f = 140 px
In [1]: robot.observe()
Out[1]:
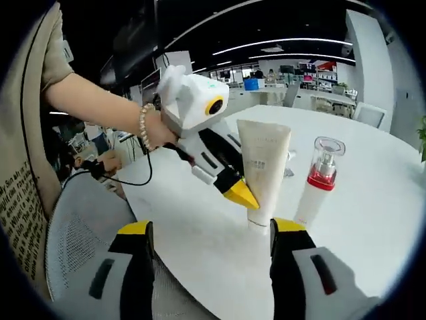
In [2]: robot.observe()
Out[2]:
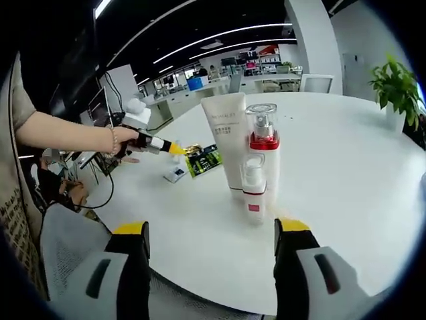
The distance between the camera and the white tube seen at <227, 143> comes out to 8 inches.
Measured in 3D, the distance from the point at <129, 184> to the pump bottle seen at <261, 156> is 17 inches.
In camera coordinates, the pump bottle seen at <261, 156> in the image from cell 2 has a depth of 6 inches.
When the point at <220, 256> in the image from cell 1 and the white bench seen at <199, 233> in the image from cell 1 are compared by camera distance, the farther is the white bench seen at <199, 233> in the image from cell 1.
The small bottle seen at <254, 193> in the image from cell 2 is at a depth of 6 inches.
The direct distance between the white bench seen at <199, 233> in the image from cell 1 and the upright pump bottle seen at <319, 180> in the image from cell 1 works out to 8 inches.
